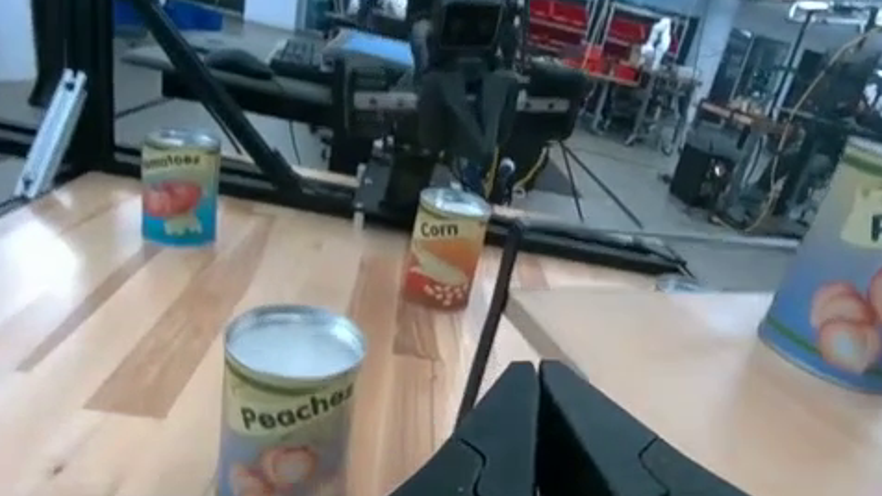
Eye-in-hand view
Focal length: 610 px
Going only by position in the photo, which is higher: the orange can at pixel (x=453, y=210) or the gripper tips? the orange can at pixel (x=453, y=210)
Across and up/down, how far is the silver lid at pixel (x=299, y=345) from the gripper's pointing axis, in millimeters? left by 96mm and down by 69mm
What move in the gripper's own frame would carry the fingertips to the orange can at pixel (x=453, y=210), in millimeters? left by 36mm, down by 64mm and forward by 424mm
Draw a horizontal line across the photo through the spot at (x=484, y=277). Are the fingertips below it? yes
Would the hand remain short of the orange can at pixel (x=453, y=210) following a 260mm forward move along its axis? yes
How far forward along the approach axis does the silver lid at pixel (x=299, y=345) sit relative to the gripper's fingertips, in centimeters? 16.2cm
